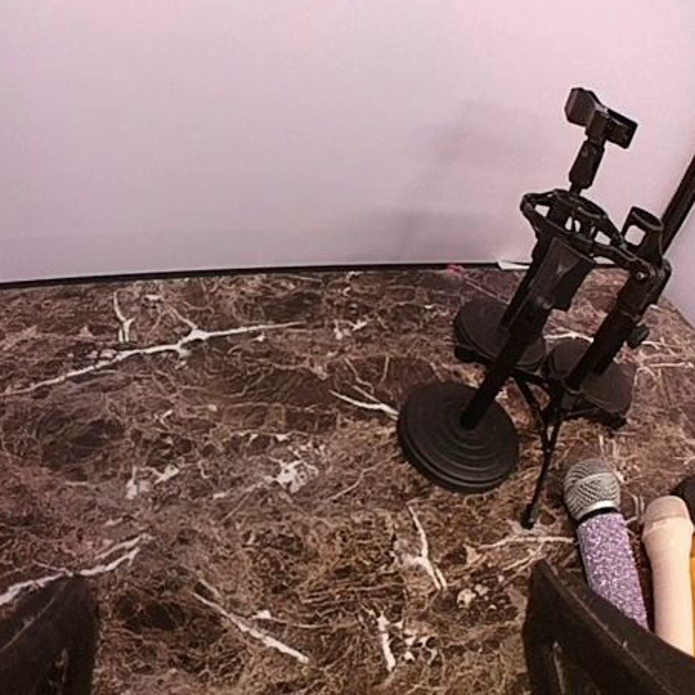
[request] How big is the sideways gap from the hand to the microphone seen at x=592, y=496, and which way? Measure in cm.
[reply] Right: 23.2 cm
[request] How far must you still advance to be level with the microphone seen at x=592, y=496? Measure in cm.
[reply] Around 21.6 cm
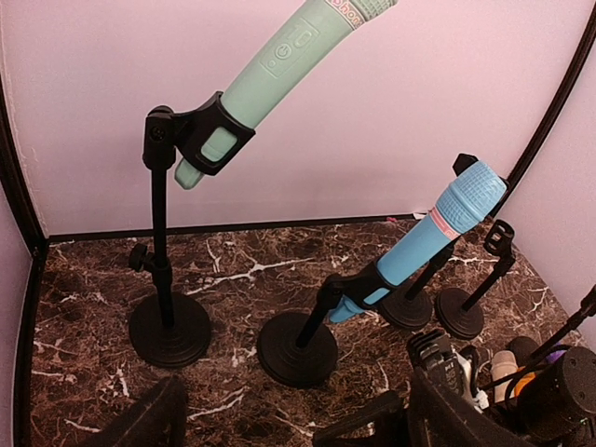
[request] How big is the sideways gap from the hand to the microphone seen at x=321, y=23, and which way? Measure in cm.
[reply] Right: 1.5 cm
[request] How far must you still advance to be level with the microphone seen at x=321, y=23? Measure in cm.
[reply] Around 12.8 cm
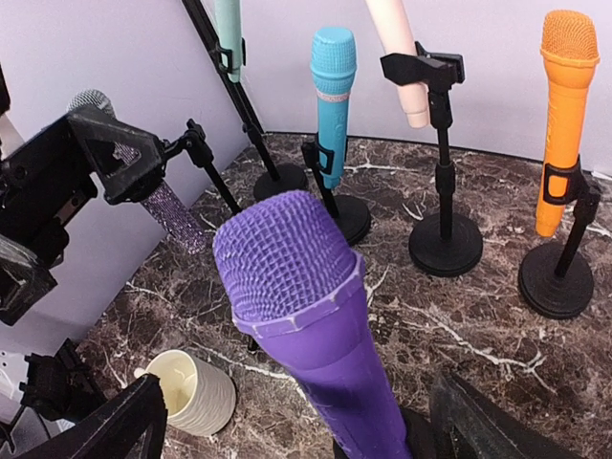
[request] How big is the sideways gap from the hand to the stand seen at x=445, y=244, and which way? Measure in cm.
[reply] Right: 20.3 cm
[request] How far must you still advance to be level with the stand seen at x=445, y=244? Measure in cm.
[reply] Around 31.2 cm
